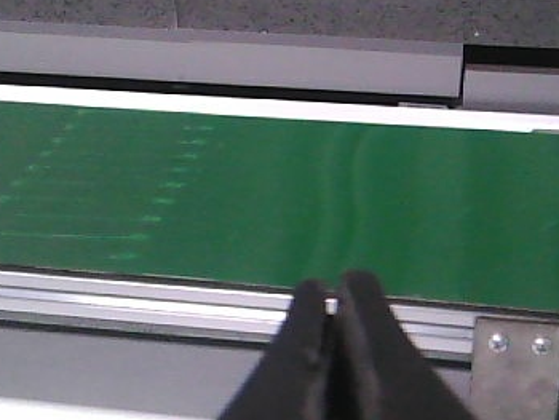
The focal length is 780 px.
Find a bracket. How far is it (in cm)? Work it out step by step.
Position in the image: (516, 352)
Endpoints: (472, 381), (557, 393)
Size in pixels = √((557 - 472)² + (393 - 381)²) = 86 px
Actual size ≈ 3.2 cm
Depth = focal length · actual size / size in pixels = 780 · 3.2 / 86 = 29.0 cm
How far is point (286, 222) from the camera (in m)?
0.351
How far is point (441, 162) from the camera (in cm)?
40.2
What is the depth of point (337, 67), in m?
0.628
